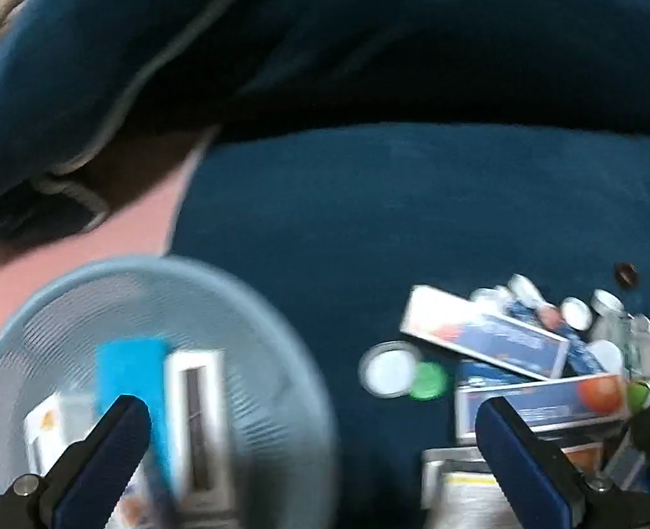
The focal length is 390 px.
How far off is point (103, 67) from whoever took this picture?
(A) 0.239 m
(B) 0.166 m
A
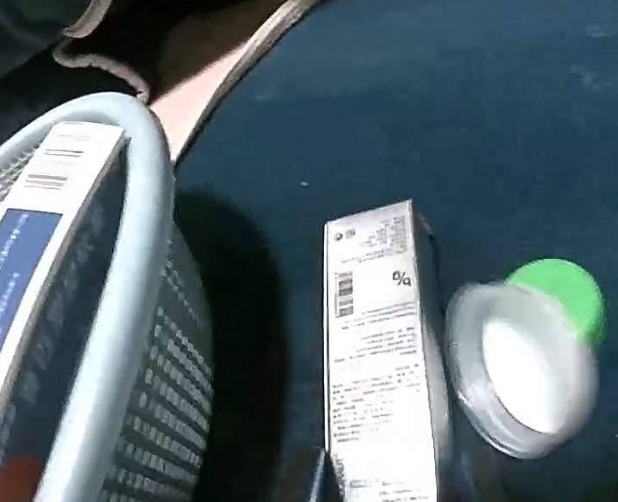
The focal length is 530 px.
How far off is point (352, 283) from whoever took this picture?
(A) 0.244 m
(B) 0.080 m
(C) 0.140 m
C
